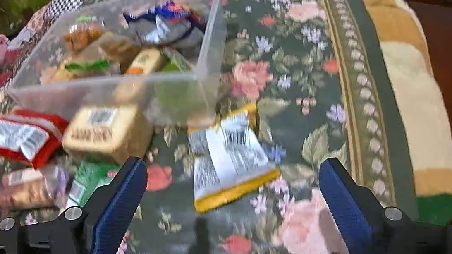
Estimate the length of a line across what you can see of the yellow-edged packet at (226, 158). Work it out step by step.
Actual size ≈ 5.9 cm
Opposite edges: (213, 126), (241, 196)
Apparent size = √((241 - 213)² + (196 - 126)²) = 75 px
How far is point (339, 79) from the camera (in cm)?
24.0
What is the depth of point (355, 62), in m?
0.249
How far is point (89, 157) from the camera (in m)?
0.198
